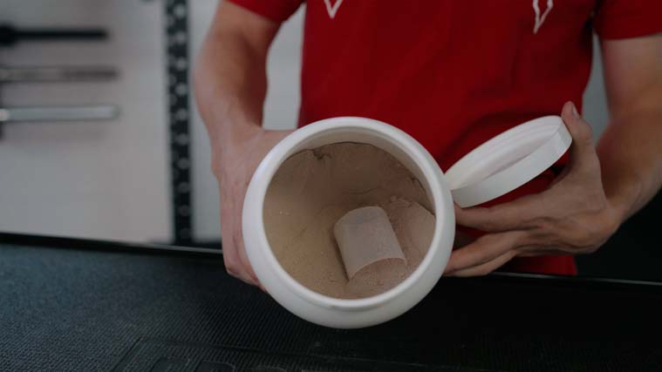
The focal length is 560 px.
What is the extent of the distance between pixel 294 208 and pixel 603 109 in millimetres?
1535

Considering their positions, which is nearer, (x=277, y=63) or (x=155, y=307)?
(x=155, y=307)

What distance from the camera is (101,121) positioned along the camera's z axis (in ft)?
5.61

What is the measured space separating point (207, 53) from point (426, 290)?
1.28 ft

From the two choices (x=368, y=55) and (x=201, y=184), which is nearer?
(x=368, y=55)

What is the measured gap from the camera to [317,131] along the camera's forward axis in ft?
1.00

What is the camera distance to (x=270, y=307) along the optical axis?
1.44 ft

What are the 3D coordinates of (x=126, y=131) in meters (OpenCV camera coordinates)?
(-0.63, -0.17, 1.73)

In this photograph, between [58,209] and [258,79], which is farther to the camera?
[58,209]

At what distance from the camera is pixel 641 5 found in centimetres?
53

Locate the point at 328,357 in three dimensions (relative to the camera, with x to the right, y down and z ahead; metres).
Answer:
(0.00, 0.11, 0.37)

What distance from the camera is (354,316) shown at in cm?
29

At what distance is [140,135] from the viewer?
1.74 m

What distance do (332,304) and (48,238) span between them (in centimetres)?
37

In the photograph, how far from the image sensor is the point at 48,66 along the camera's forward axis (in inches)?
64.9

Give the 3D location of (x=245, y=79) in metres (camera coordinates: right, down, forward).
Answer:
(-0.09, -0.11, 0.57)

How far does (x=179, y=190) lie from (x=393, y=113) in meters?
1.34

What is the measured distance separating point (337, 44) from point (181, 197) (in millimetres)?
1319

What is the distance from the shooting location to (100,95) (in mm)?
1702

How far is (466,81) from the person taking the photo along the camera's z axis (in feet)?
1.84

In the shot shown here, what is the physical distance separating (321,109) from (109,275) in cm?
28

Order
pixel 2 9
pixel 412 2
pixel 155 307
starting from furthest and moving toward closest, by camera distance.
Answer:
pixel 2 9, pixel 412 2, pixel 155 307

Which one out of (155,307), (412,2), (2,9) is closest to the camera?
(155,307)
